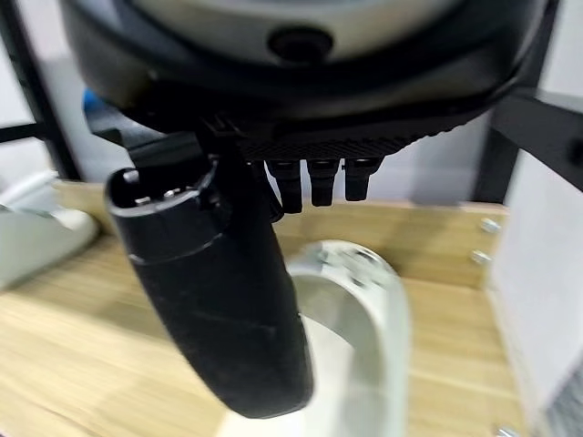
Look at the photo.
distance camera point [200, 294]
6.2 cm.
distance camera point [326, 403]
14.5 cm.
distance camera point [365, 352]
15.1 cm.
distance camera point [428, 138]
26.2 cm.
